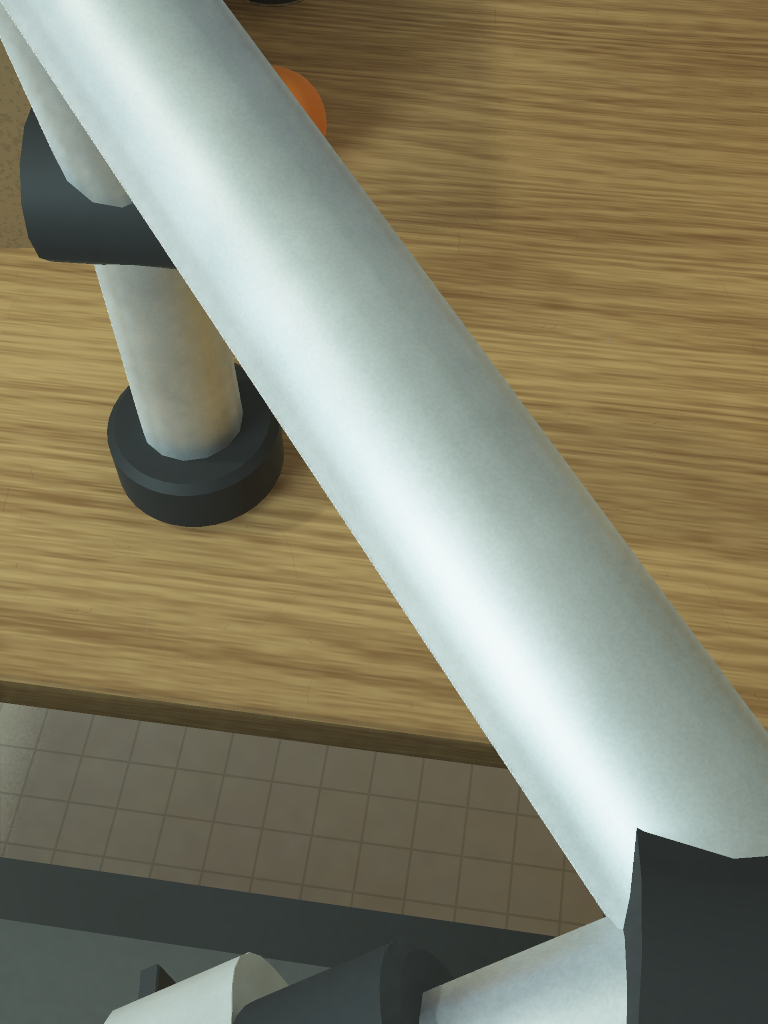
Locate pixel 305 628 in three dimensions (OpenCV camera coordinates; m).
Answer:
(-0.036, 0.053, 0.599)

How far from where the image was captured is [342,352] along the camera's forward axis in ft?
0.924

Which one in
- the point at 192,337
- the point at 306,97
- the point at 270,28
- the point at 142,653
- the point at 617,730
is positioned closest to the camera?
the point at 617,730

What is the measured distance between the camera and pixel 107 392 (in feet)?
2.216

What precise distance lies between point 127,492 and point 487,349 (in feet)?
0.662

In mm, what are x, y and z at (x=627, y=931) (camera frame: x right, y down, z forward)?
(46, 80, 249)

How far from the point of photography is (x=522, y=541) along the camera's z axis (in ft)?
0.865

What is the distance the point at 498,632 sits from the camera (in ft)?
0.857

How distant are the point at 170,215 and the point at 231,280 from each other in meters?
0.025

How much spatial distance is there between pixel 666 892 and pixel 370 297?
137mm

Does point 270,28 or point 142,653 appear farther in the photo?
point 270,28

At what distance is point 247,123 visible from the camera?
303 mm

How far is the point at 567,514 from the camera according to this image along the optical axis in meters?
0.269

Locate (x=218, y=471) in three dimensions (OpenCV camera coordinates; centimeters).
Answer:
(-7.7, -1.9, 60.4)

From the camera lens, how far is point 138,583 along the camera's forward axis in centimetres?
61.3

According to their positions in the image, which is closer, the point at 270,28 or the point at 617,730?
the point at 617,730

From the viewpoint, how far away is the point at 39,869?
0.437 metres

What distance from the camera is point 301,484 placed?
0.642 m

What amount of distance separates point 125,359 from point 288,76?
0.805 ft

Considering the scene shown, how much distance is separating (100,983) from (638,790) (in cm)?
31.6

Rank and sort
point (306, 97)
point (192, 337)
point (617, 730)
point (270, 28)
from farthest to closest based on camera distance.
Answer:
point (270, 28) > point (306, 97) > point (192, 337) > point (617, 730)

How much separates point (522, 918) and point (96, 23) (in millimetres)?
1018
